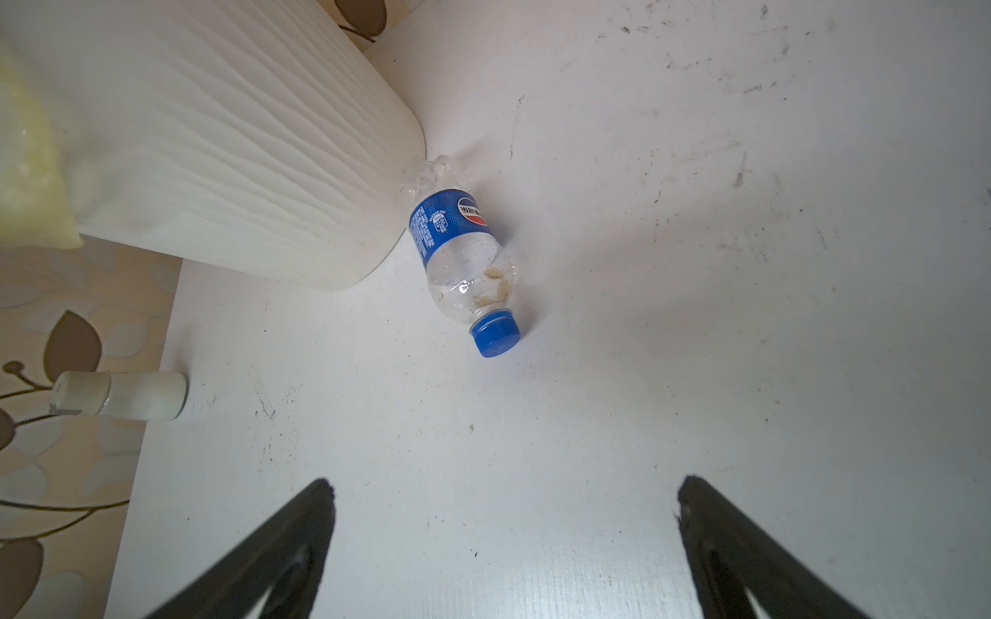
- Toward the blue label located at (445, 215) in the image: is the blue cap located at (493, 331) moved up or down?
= up
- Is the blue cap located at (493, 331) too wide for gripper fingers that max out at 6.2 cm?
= no
